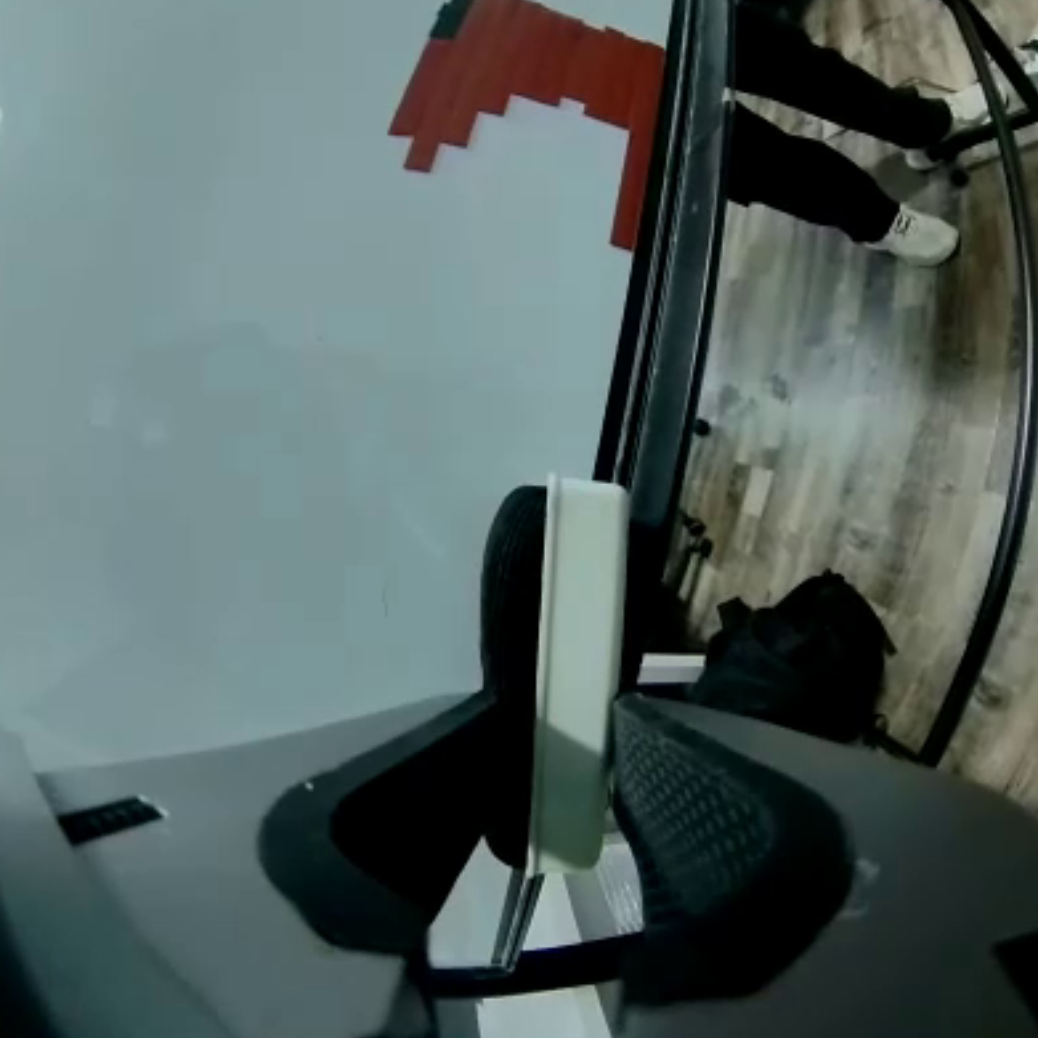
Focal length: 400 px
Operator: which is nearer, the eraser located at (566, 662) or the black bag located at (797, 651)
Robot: the eraser
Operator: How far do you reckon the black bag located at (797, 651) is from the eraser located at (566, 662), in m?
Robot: 0.669 metres
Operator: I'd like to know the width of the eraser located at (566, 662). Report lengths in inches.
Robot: 0.8 inches
